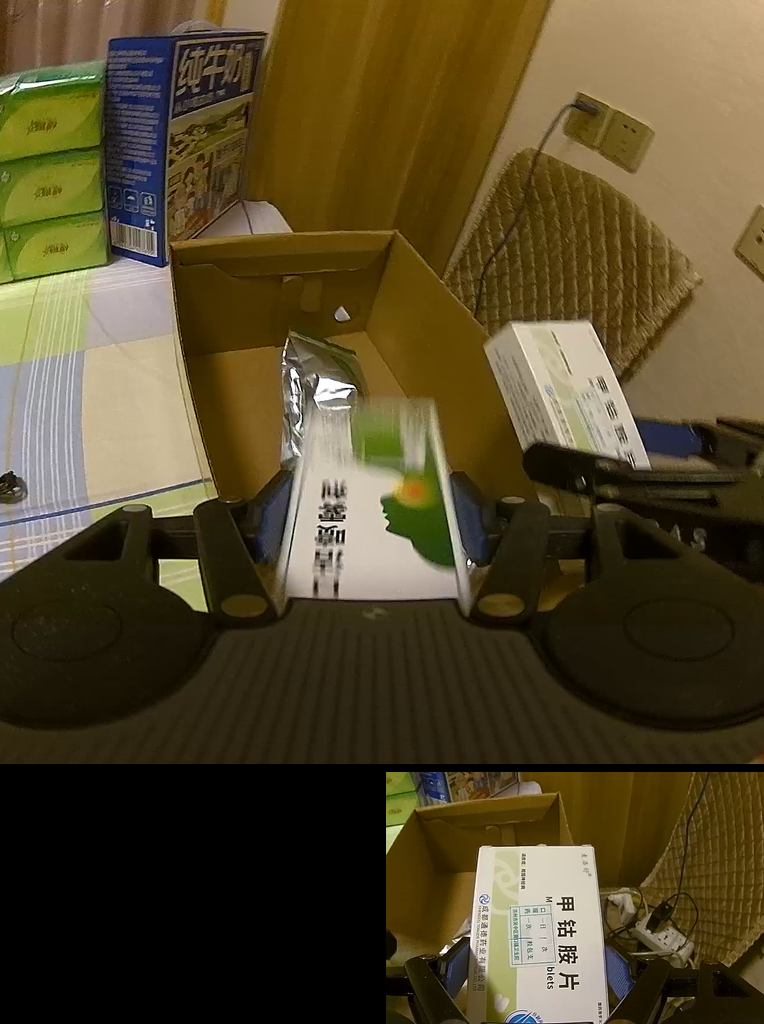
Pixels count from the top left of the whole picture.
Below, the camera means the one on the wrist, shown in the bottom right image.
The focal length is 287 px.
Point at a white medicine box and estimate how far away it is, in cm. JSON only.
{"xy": [538, 917], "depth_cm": 12.9}
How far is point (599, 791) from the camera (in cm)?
77.2
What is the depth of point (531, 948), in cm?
12.2
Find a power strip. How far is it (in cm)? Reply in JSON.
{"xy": [660, 936], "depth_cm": 63.7}
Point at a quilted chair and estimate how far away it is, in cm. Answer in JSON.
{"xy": [749, 859], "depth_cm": 47.1}
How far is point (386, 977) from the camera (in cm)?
7.6
